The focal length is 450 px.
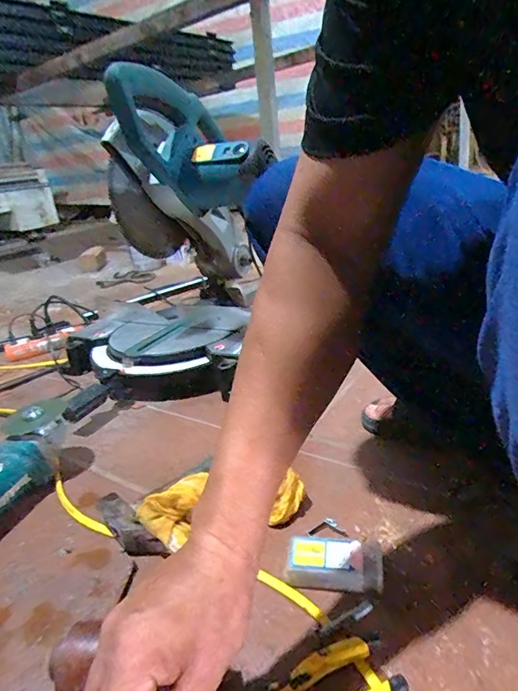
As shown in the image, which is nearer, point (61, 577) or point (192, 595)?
point (192, 595)

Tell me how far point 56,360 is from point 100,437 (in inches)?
16.61

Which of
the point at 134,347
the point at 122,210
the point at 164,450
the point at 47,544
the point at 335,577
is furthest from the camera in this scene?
the point at 134,347

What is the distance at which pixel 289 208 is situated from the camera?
0.331 meters

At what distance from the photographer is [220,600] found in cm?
26.9

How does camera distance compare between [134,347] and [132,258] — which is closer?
[134,347]

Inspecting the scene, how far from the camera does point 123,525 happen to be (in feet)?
1.608

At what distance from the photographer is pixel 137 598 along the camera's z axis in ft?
0.876

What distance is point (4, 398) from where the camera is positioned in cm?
93.5

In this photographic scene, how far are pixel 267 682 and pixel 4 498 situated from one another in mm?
391

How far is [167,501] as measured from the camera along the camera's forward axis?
51.4 cm

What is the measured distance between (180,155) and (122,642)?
2.566 ft

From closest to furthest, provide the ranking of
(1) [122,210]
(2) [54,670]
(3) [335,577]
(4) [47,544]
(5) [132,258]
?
(2) [54,670] → (3) [335,577] → (4) [47,544] → (1) [122,210] → (5) [132,258]

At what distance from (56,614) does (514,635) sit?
0.417m

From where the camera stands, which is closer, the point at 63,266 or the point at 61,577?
the point at 61,577

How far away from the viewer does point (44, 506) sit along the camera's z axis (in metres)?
0.591

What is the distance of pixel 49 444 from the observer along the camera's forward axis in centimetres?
63.8

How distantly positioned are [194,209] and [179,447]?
1.510 ft

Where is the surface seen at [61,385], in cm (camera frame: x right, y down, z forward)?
(-43.5, 8.8, 98.4)

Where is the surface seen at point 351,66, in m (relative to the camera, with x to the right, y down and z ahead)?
(0.055, -0.165, 0.265)

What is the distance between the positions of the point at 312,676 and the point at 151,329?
0.728 meters

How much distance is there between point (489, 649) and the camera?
0.366 metres

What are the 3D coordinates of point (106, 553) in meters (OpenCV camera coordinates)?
(-0.173, 0.235, 0.504)
